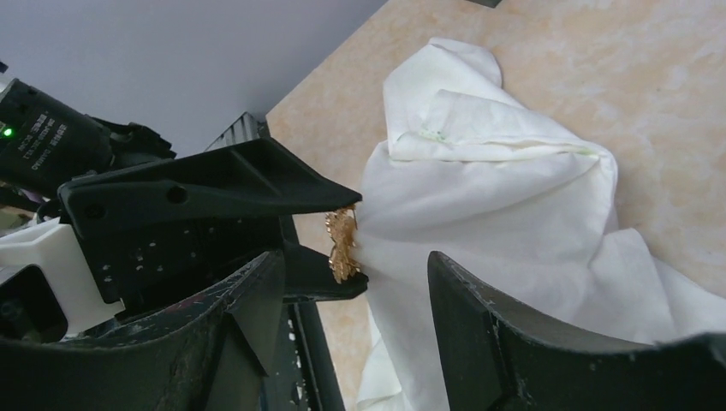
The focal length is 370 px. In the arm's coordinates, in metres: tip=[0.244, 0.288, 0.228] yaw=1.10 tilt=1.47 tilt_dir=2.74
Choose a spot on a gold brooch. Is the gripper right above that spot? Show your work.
Gold brooch: pixel (341, 223)
Going straight down, the gripper lands at: (499, 356)
Offset right in the picture ≈ -0.010 m
Offset up in the picture ≈ 0.023 m
Picture right, in the arm's axes = (cos(yaw), sin(yaw)) = (cos(1.10), sin(1.10)) = (0.454, 0.891)
Picture up, in the arm's axes = (-sin(yaw), cos(yaw)) = (-0.891, 0.454)
Move = offset right × picture right + offset up × picture up = -0.010 × (0.454, 0.891) + 0.023 × (-0.891, 0.454) = (-0.025, 0.002) m
Target = tip + move = (0.244, 0.288) + (-0.025, 0.002) = (0.219, 0.290) m
Distance to move = √((-0.025)² + 0.002²) = 0.025 m
Lined up (within 0.02 m)? 0.025 ≥ 0.02, so no
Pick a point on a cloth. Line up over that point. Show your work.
Cloth: pixel (487, 187)
Going straight down, the gripper lands at: (499, 356)
Offset right in the picture ≈ 0.028 m, ignoring height (the point only appears left of the landing spot because of the viewpoint)
Offset up in the picture ≈ 0.125 m
Picture right, in the arm's axes = (cos(yaw), sin(yaw)) = (cos(1.10), sin(1.10)) = (0.454, 0.891)
Picture up, in the arm's axes = (-sin(yaw), cos(yaw)) = (-0.891, 0.454)
Move = offset right × picture right + offset up × picture up = 0.028 × (0.454, 0.891) + 0.125 × (-0.891, 0.454) = (-0.099, 0.082) m
Target = tip + move = (0.244, 0.288) + (-0.099, 0.082) = (0.145, 0.370) m
Distance to move = √((-0.099)² + 0.082²) = 0.129 m
Already lined up (within 0.02 m)? 0.129 ≥ 0.02, so no
